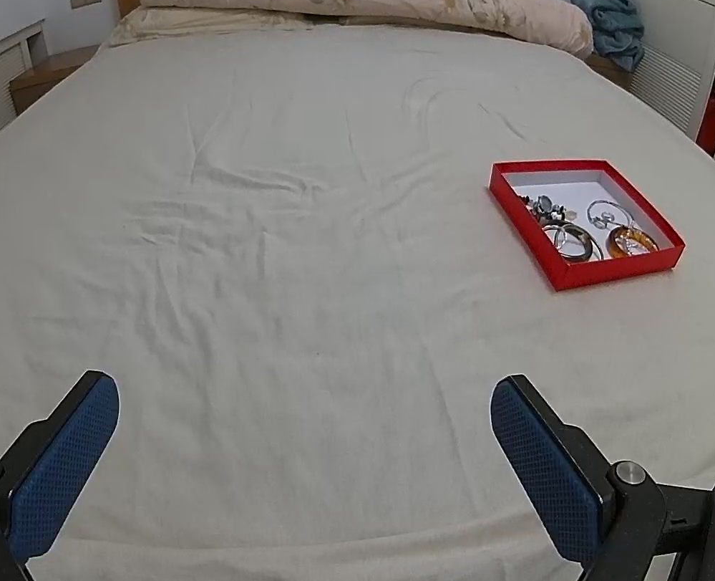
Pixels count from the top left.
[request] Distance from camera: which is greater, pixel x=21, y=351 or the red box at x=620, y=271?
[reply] It would be the red box at x=620, y=271.
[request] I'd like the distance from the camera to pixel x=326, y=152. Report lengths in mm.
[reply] It's 629 millimeters away.
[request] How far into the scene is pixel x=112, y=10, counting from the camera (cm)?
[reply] It's about 148.0 centimeters away.
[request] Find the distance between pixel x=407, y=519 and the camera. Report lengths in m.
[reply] Somewhere near 0.274 meters.
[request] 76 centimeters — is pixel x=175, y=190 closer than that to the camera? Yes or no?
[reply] yes
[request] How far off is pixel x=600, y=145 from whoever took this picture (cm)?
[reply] Approximately 71.5 centimeters.
